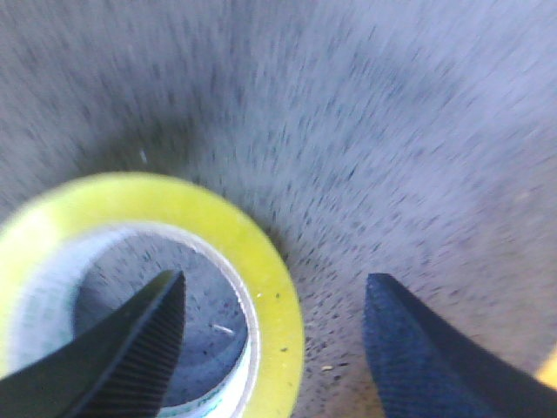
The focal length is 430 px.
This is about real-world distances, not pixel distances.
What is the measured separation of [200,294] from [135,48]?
0.357 ft

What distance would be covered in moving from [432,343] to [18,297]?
0.418ft

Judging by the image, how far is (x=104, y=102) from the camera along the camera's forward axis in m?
0.18

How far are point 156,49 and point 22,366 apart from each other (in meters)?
0.13

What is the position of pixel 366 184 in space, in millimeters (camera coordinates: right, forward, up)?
(40, 190, 7)

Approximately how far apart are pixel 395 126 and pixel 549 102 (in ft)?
0.23

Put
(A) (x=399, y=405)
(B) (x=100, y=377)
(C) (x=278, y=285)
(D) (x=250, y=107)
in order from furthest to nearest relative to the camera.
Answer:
(D) (x=250, y=107) → (C) (x=278, y=285) → (A) (x=399, y=405) → (B) (x=100, y=377)

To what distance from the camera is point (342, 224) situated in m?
0.19

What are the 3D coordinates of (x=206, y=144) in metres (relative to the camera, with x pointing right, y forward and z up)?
(-0.030, 0.184, 0.023)

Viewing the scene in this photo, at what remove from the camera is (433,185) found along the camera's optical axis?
191mm

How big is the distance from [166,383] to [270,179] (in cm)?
10.4

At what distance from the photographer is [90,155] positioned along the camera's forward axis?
0.18 m

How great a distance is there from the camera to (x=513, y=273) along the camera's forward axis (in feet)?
0.64

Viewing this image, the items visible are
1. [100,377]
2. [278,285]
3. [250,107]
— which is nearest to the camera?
[100,377]

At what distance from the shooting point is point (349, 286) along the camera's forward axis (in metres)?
0.19

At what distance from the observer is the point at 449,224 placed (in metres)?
0.19

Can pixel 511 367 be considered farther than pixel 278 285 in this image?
No

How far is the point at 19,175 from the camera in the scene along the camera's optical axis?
181mm

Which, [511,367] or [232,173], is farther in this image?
[232,173]

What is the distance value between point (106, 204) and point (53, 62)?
0.08 meters

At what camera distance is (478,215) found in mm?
193

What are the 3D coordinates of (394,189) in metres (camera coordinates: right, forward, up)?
(0.053, 0.190, 0.004)

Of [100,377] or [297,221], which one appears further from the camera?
[297,221]
